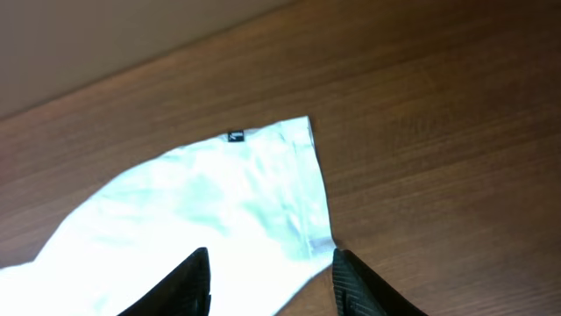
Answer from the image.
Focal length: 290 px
What is the depth separation between pixel <429, 193> and pixel <70, 204>, the farther of the two, in millimeters? Just the number. 56
If you measured straight from pixel <378, 247> to pixel <429, 193> with a ruler, what would you get, in millimeters? Just the number. 69
Report the depth value at pixel <306, 44>. [millimeters] Just the number. 330
